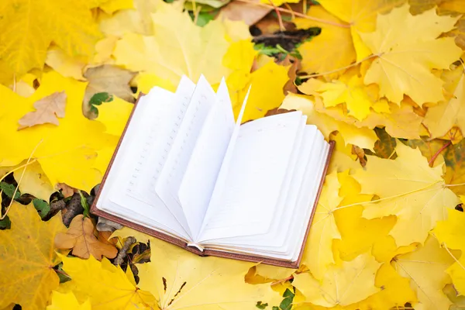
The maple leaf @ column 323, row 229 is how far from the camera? Approx. 96.1 centimeters.
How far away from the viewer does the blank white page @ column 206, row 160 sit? Approx. 90.7 centimeters.
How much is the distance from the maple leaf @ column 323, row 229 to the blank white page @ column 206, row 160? Approx. 18.6 centimeters.
